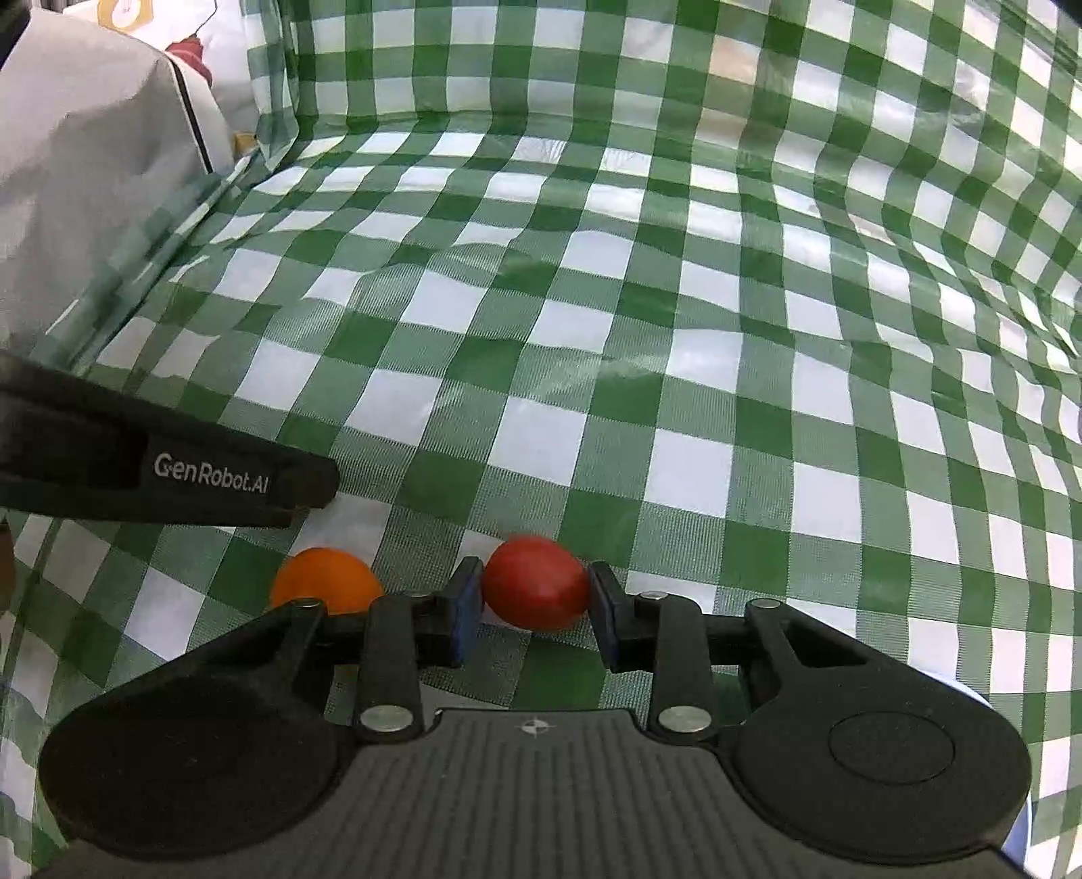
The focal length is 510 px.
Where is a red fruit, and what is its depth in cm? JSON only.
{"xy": [537, 583], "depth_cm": 13.2}
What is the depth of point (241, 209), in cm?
28.7
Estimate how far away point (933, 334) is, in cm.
23.6
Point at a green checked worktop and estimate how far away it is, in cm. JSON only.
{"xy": [608, 324], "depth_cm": 22.6}
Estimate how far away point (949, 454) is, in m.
0.194
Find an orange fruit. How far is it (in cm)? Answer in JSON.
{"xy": [326, 579], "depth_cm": 14.1}
